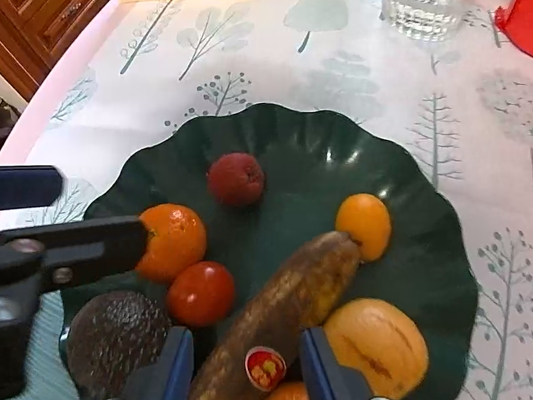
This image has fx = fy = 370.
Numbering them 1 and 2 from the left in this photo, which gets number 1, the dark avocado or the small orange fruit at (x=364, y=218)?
the dark avocado
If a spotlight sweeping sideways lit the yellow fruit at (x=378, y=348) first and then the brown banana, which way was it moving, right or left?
left
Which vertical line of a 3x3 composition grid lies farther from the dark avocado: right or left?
right
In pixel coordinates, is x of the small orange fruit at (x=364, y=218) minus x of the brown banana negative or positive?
positive
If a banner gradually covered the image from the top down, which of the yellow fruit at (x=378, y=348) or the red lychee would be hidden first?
the red lychee
